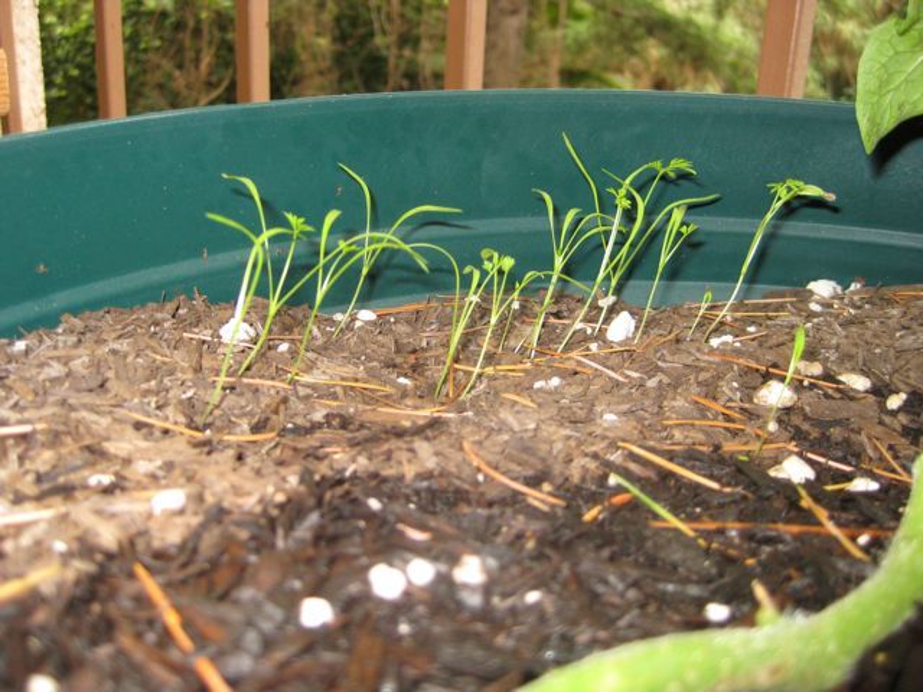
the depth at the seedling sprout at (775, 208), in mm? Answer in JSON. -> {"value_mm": 440}
